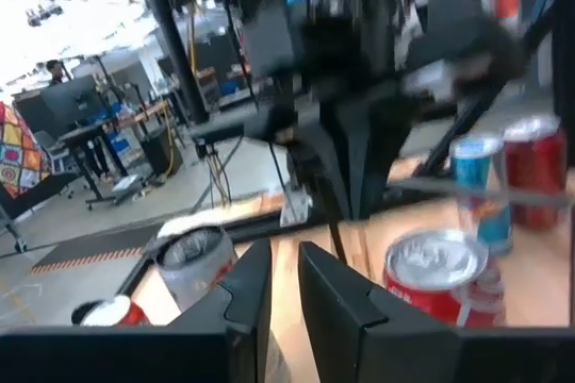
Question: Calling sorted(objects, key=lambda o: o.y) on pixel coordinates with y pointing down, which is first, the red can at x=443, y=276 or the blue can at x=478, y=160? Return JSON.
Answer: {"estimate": "the blue can"}

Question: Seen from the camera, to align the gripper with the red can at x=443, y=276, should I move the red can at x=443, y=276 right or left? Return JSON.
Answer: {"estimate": "left"}

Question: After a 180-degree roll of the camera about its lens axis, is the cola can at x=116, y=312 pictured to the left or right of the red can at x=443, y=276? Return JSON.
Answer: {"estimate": "right"}

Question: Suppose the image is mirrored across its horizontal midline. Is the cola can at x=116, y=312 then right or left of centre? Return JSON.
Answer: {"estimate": "left"}

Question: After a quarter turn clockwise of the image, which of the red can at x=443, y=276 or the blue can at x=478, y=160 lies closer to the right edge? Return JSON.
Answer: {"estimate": "the blue can"}

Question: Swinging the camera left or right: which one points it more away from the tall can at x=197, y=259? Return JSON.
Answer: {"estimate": "right"}

